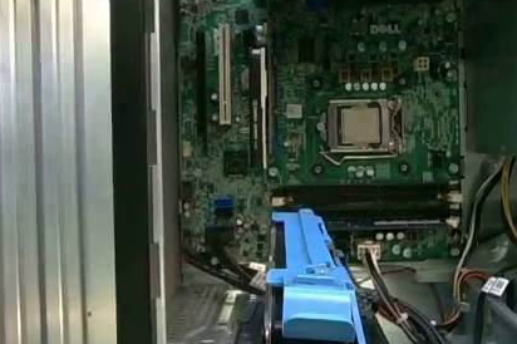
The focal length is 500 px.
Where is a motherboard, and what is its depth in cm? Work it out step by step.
Location: (323, 109)
Endpoints: (181, 124), (460, 122)
Size in the image = sqrt((460 - 181)^2 + (124 - 122)^2) = 279 px
Actual size ≈ 24.3 cm
Distance from the camera = focal length * actual size / size in the image = 500 * 24.3 / 279 = 43.5 cm
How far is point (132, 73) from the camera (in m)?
0.280
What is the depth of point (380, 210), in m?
0.426
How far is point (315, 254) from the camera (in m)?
0.177
